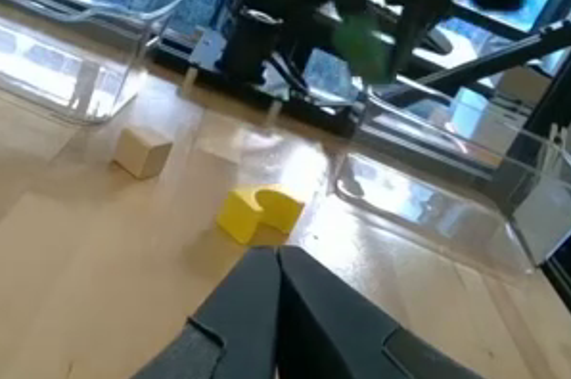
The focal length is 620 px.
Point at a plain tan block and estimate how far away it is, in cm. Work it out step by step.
Position in the image: (142, 150)
Edge pixels: (119, 141), (164, 163)
Size in pixels = √((164 − 119)² + (163 − 141)²) = 50 px
Physical size ≈ 4.0 cm
Depth = focal length × physical size / size in pixels = 620 × 4.0 / 50 = 49.6 cm
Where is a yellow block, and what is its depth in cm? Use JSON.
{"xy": [265, 205], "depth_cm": 48.8}
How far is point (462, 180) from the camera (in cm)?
62.2
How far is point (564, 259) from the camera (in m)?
0.790
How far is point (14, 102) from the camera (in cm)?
53.2
